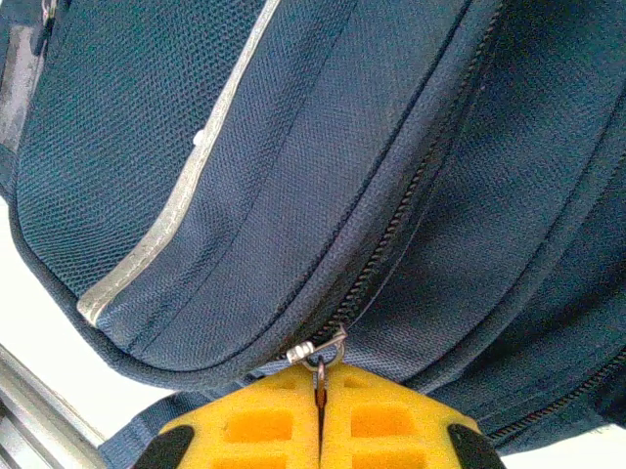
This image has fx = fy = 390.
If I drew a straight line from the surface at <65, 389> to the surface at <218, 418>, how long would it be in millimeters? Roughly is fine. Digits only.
312
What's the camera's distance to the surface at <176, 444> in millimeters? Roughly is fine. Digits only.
59
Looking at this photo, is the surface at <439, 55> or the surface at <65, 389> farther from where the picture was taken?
surface at <65, 389>
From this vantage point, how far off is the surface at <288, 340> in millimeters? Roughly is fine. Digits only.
80
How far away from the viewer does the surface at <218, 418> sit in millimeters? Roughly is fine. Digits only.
66
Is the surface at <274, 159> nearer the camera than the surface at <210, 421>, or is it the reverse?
surface at <210, 421>
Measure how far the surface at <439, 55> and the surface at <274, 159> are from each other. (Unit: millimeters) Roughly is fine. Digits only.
41
